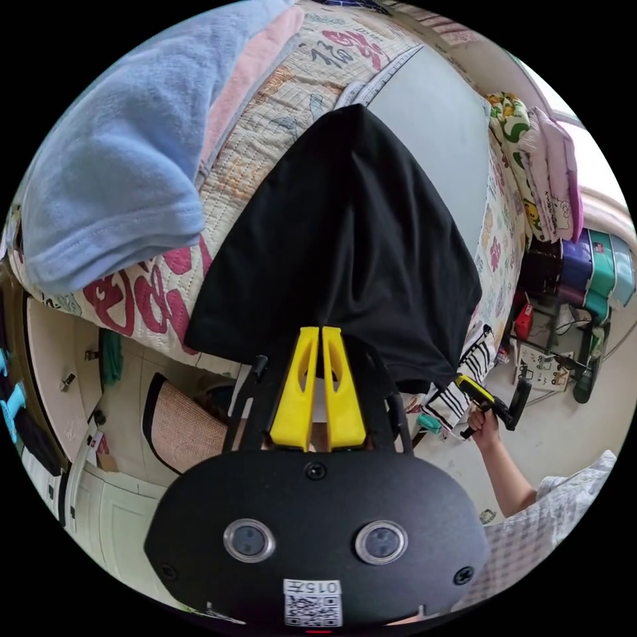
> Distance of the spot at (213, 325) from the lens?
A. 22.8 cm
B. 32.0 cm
A
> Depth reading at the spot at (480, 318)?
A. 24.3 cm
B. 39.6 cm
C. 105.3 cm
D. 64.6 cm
D
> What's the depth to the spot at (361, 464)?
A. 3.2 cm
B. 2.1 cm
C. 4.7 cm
C
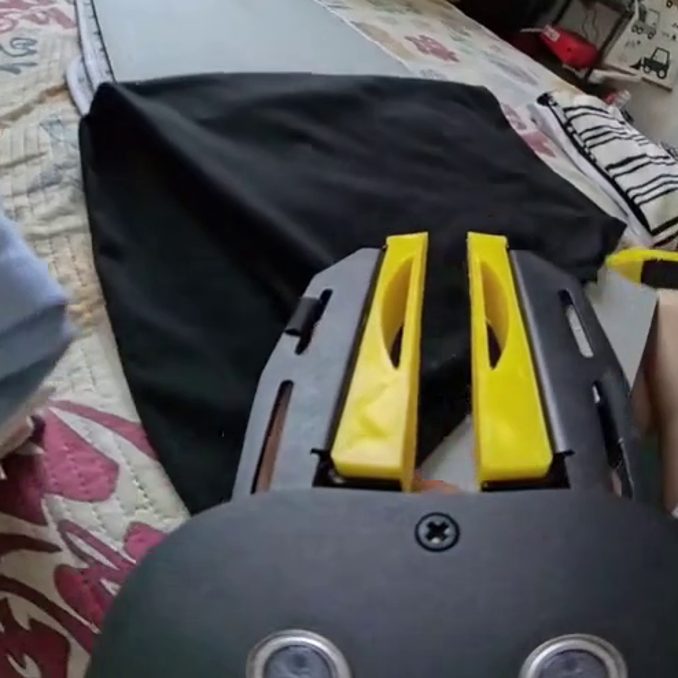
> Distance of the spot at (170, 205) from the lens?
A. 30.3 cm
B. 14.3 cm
A
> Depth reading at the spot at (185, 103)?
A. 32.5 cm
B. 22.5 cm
A
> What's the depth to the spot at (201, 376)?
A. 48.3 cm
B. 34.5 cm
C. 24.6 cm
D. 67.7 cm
C
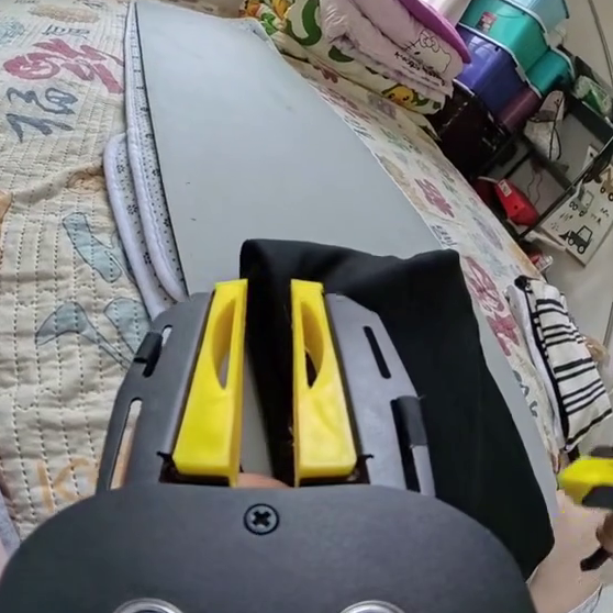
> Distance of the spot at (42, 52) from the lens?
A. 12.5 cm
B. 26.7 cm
B
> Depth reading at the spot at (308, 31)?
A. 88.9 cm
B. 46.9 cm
A
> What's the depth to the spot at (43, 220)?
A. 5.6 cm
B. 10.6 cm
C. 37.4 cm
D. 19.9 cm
D
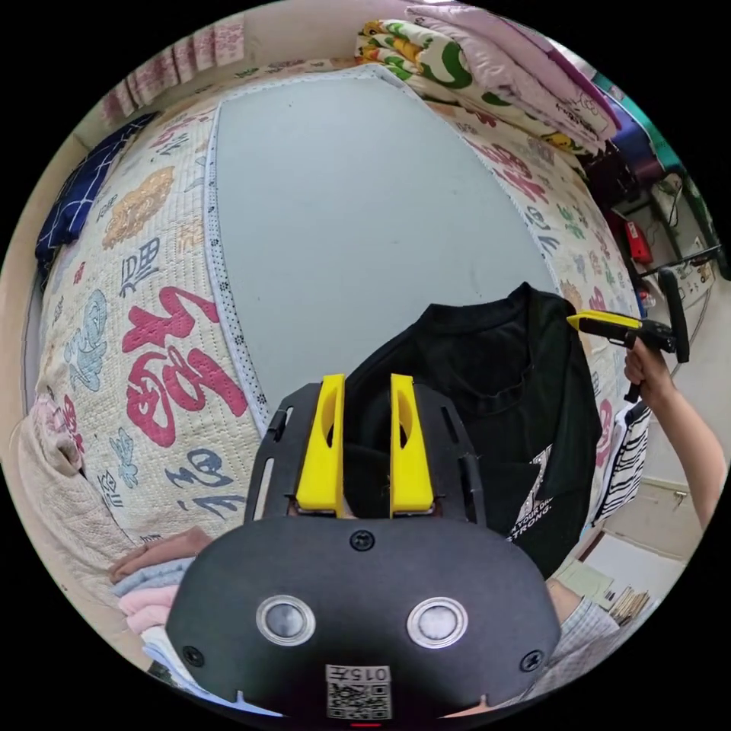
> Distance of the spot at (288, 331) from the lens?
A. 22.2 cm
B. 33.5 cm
A
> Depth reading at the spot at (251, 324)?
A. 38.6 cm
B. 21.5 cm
B
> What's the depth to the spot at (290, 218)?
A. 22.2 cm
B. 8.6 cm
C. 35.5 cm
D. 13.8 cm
A
